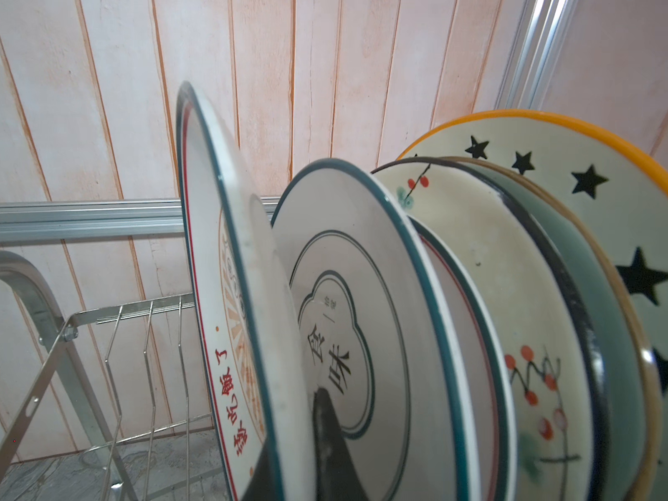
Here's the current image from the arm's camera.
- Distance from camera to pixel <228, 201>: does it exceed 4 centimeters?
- Yes
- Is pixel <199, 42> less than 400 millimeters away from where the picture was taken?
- Yes
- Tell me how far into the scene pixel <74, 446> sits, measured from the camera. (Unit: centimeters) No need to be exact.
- About 40 centimeters
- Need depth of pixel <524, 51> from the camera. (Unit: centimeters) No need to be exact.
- About 36 centimeters
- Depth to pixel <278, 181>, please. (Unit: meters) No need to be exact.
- About 0.36 meters
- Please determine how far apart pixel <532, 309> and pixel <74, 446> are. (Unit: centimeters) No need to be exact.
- About 63 centimeters
